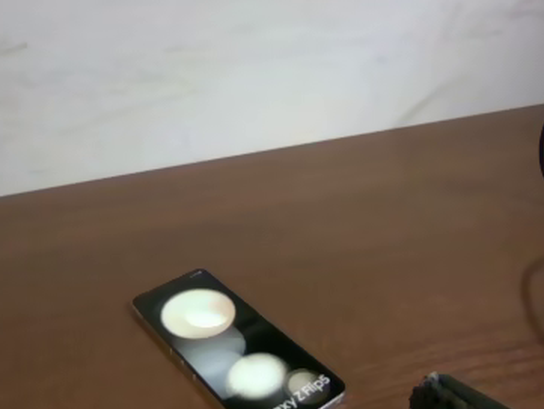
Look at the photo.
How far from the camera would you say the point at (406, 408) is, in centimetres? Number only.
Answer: 30.2
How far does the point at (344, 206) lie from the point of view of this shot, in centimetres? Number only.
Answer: 53.0
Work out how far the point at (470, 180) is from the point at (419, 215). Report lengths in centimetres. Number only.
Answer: 10.5
